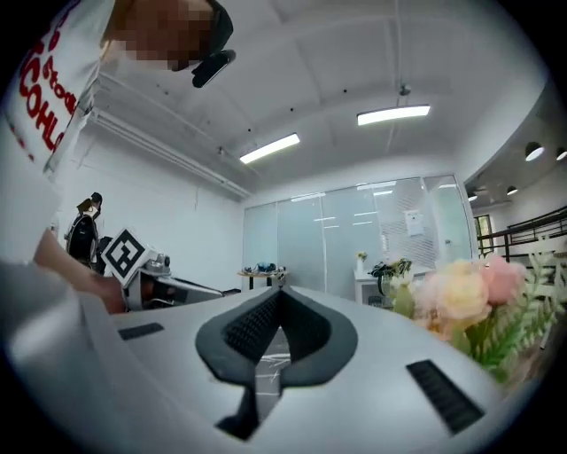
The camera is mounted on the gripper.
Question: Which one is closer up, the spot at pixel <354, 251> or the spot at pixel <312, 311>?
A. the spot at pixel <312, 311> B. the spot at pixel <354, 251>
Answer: A

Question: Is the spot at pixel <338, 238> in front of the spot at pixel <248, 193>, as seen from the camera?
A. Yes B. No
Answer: A

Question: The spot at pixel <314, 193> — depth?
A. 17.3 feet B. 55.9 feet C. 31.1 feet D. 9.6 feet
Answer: D

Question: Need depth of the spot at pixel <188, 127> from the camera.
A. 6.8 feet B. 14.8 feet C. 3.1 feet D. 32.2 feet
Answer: A

